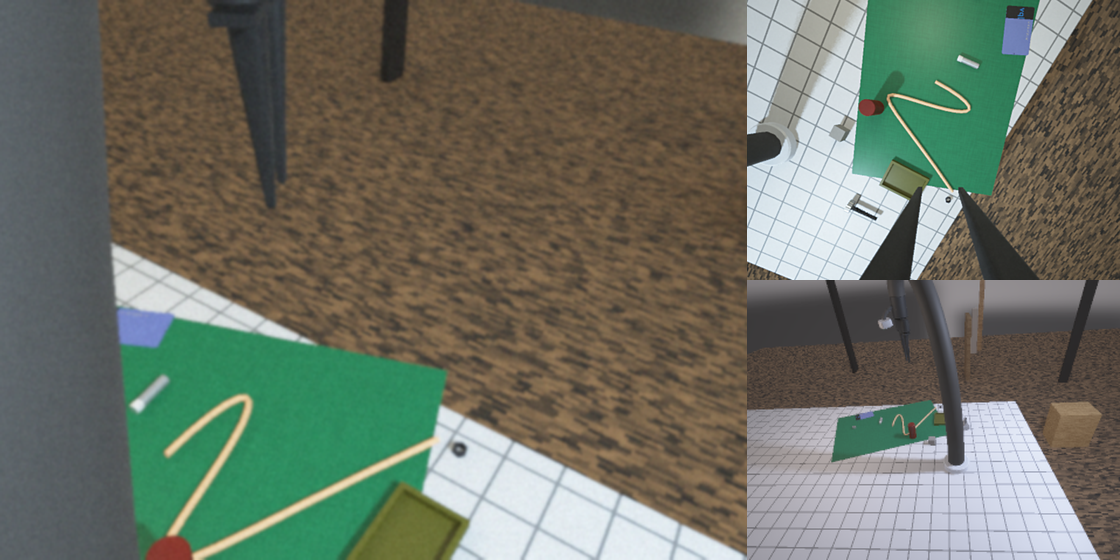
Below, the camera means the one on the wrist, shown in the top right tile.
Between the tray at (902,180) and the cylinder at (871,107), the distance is 17.6 centimeters.
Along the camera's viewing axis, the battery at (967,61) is 38.3 centimeters out.
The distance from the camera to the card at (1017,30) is 38.2 centimeters.
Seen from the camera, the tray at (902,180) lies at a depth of 43.0 centimeters.
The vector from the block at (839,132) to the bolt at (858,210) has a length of 17.7 centimeters.
